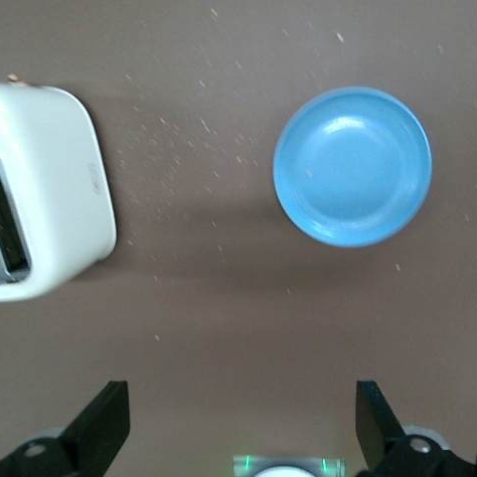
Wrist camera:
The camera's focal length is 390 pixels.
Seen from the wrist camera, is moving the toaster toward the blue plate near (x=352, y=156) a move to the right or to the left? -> Right.
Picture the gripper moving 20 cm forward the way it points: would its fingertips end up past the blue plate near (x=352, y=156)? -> No.
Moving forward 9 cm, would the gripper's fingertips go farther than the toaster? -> No.
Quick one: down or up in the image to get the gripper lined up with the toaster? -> Up.
